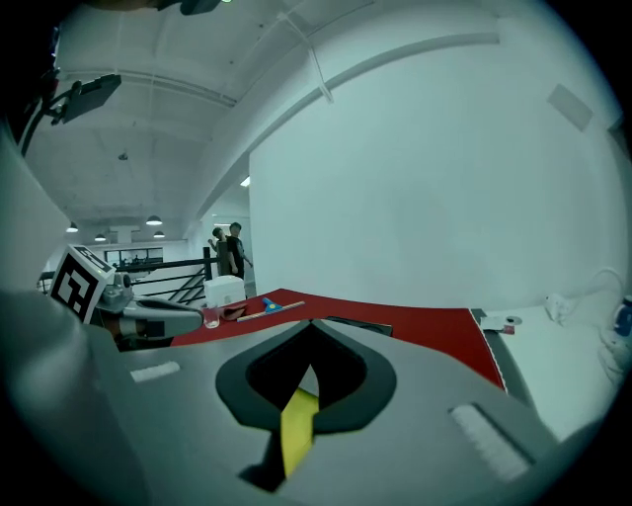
Is pixel 277,283 nearer the camera than pixel 295,319 is? True or false?
Answer:
false
Between pixel 210,200 and pixel 424,280, which is at greater depth?
Answer:
pixel 210,200
What depth would a depth sensor at the camera report for pixel 321,206 in cm?
Answer:
83.0 centimeters
which of pixel 217,329 and pixel 351,294 does the camera see from farther away
Answer:
pixel 351,294
Determine the distance from pixel 295,319 to pixel 217,329. Measure in cm.
Answer:
32.6 centimeters
How long would a straight line from pixel 210,200 to pixel 351,294 be in cm?
Answer:
305.9 centimeters
